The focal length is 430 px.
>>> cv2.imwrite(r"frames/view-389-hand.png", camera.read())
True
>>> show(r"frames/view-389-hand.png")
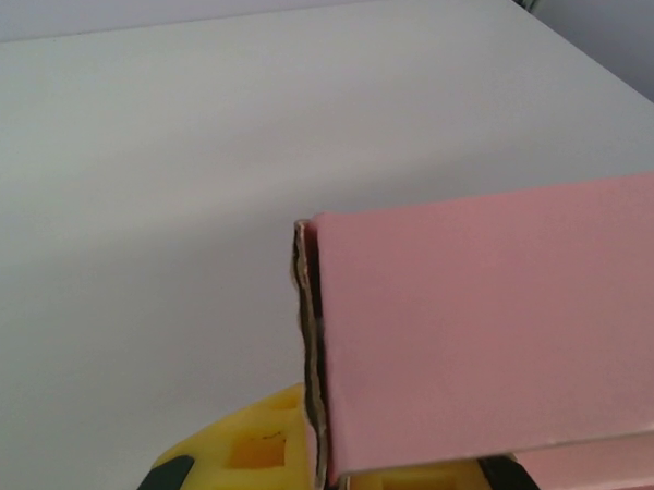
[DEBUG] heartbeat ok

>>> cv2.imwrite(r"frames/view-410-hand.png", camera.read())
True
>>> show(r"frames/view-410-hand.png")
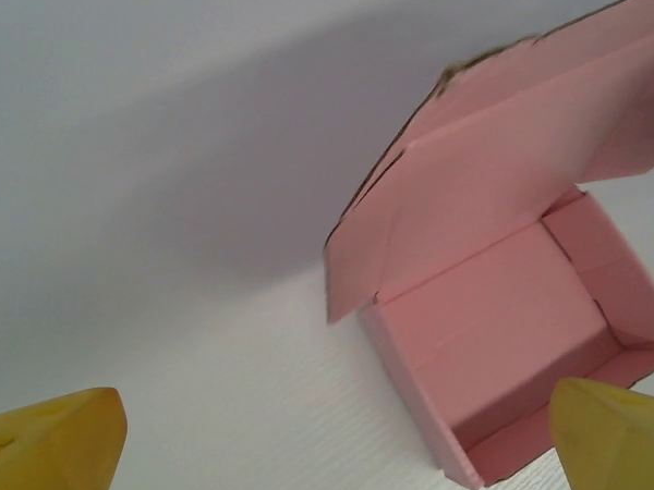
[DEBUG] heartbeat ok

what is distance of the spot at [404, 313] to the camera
About 26.1 cm.
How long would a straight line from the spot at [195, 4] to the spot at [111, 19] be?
About 5.8 cm.
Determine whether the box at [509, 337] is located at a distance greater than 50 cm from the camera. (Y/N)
N.
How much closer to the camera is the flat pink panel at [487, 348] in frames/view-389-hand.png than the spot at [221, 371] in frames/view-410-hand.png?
17.0 cm.
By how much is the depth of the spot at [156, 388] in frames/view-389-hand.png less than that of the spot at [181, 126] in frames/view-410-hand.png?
4.5 cm.
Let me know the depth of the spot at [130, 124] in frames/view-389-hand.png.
About 34.6 cm.
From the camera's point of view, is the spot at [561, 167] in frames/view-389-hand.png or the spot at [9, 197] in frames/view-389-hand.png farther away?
The spot at [561, 167] in frames/view-389-hand.png.
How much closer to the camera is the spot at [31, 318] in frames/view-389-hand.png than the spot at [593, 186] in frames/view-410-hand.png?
7.4 cm.
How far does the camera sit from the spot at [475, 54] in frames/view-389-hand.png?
About 52.8 cm.
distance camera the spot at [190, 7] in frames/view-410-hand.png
About 30.4 cm.
